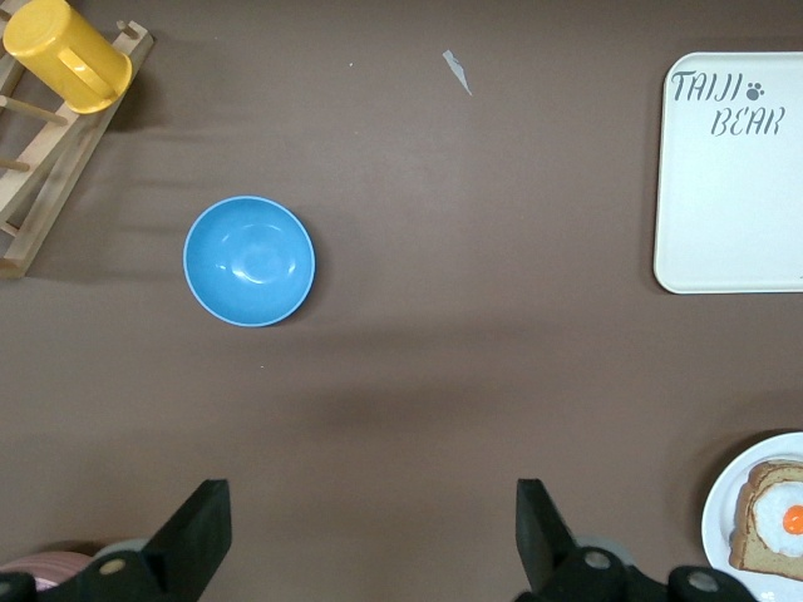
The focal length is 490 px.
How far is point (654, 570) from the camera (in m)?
0.621
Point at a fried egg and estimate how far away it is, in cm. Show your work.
Position in the image: (779, 507)
Opposite edges: (778, 483), (778, 552)
Span in the image = 552 - 483 = 69 px
True span ~ 8.3 cm
Distance = focal length * true span / span in the image = 490 * 8.3 / 69 = 58.9 cm
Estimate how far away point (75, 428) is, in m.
0.570
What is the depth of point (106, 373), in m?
0.562
